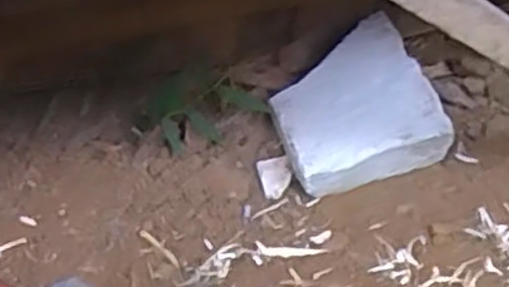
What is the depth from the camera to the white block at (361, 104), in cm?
105.7
